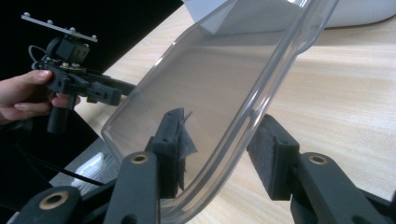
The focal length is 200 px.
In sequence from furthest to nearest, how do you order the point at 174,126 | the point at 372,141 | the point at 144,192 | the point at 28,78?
the point at 28,78 → the point at 372,141 → the point at 174,126 → the point at 144,192

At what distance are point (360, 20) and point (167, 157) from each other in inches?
10.06

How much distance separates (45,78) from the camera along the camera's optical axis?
285 millimetres

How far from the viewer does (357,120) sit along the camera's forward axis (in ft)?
0.514

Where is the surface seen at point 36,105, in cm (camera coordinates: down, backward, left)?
(-1.1, -31.3, 25.0)

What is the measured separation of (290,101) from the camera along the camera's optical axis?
19.8 cm

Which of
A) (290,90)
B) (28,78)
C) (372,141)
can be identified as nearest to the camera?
(372,141)

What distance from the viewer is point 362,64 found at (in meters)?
0.186

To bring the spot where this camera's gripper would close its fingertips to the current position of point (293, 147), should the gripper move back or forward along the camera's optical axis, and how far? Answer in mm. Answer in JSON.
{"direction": "back", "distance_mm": 42}

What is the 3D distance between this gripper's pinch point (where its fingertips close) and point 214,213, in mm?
94

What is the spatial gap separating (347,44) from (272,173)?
209mm

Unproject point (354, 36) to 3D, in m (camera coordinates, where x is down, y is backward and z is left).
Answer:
(-0.079, -0.212, -0.165)

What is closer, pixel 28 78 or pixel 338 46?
pixel 338 46

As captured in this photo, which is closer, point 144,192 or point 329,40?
point 144,192

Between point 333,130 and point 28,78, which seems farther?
point 28,78

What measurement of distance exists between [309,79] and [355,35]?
0.072 metres

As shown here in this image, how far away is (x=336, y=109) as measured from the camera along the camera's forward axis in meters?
0.170

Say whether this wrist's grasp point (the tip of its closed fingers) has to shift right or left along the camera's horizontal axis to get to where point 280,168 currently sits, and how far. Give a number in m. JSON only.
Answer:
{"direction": "right", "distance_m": 0.021}

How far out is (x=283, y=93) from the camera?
0.209m

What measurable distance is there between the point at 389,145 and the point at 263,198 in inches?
3.63

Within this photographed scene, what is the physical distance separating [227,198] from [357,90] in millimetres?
143

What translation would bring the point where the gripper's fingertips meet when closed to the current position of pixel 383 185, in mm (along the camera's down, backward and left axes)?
(39, -13, -106)

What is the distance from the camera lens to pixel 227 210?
0.161 m

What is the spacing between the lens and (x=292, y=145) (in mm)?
71

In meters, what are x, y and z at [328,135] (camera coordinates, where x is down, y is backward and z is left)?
(0.019, -0.160, -0.103)

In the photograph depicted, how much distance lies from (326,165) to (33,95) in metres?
0.390

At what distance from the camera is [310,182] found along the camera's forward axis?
5.9 centimetres
